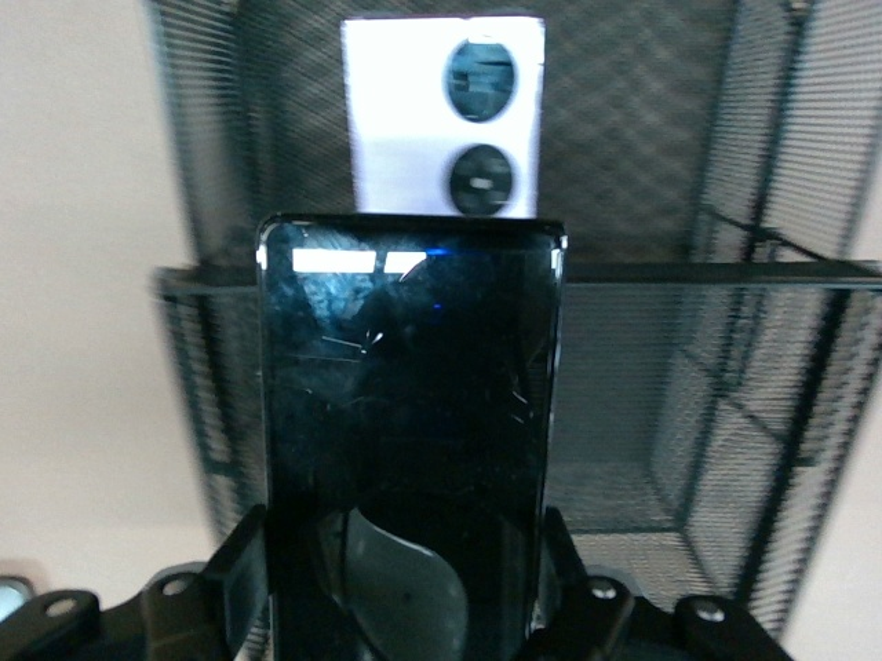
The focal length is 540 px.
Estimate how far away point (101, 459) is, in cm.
37.2
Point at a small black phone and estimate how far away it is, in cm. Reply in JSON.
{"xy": [408, 324], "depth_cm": 12.5}
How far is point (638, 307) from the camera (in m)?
0.336
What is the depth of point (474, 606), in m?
0.138
